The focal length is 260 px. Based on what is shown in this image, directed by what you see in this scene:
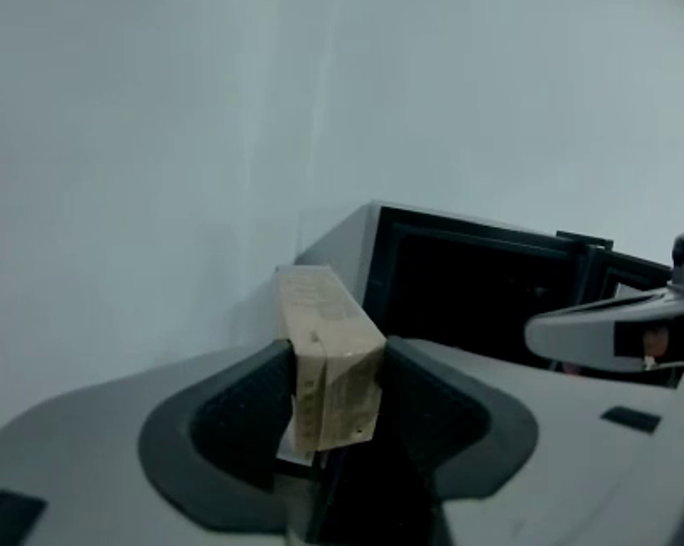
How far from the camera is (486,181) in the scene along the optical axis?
634 millimetres

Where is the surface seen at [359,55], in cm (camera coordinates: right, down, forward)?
(5.3, -58.2, 54.8)

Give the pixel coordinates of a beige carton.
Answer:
(331, 357)

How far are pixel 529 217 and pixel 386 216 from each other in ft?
1.88

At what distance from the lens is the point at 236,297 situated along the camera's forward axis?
0.71 m

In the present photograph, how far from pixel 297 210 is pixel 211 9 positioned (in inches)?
19.15

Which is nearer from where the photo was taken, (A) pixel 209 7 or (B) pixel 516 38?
(A) pixel 209 7

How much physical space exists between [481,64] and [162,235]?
879 mm

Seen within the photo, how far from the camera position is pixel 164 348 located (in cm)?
44.4

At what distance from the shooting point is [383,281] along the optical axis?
38.1 cm

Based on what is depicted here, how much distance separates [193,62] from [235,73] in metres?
0.14

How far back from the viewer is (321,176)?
2.197ft

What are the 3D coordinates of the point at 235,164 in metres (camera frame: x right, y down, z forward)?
(-0.254, -0.249, 0.545)

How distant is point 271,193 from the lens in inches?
25.00

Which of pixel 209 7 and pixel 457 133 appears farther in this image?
pixel 457 133

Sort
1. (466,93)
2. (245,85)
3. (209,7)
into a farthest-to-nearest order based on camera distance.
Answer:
(466,93), (245,85), (209,7)

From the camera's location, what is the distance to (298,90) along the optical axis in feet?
1.80

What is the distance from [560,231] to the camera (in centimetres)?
39.0
